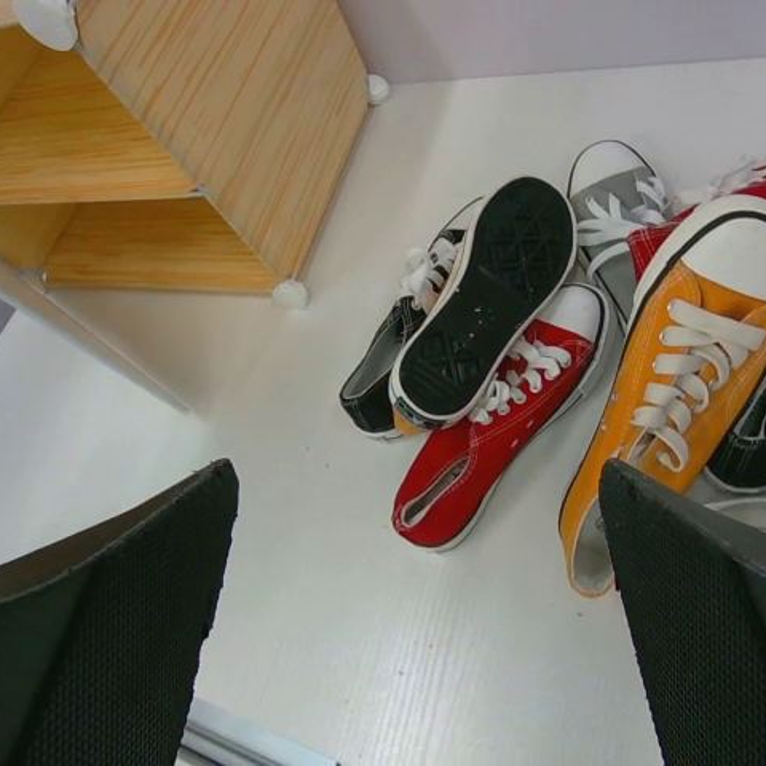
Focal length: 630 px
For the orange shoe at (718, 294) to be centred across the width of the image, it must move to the left.
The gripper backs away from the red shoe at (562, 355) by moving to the left.
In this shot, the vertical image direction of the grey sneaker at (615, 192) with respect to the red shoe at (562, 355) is up.
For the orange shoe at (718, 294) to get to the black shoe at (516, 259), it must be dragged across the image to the left.
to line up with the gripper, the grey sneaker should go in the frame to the left.
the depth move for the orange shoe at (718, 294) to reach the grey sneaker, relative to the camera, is farther
